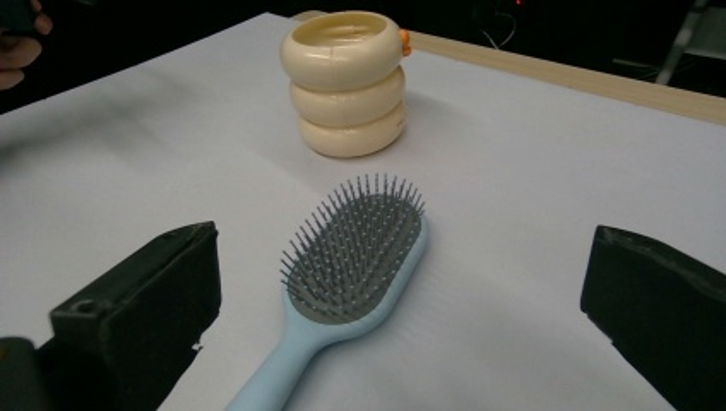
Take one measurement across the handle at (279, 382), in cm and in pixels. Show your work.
True span ≈ 2.0 cm
Opposite edges: (260, 367), (291, 391)
Apparent span = √((291 - 260)² + (391 - 367)²) = 39 px
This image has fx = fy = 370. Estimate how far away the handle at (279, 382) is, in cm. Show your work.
Distance from the camera = focal length × true span / apparent span = 370 × 2.0 / 39 = 19.0 cm
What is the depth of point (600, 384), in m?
0.182
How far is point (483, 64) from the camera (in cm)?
48.4
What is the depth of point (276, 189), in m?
0.318
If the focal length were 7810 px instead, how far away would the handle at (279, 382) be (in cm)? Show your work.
Distance from the camera = focal length × true span / apparent span = 7810 × 2.0 / 39 = 400.5 cm
